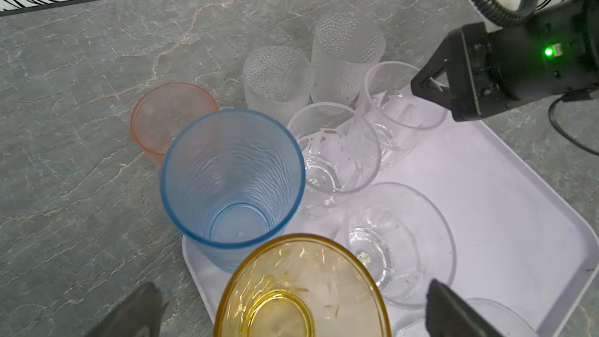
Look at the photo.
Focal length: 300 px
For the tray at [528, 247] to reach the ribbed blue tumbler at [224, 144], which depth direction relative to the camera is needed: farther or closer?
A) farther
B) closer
B) closer
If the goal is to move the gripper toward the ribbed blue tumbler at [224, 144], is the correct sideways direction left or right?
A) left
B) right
A) left
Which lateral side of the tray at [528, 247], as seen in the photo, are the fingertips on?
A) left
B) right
A) left
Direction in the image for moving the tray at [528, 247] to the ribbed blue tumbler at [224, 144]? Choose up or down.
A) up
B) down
A) up
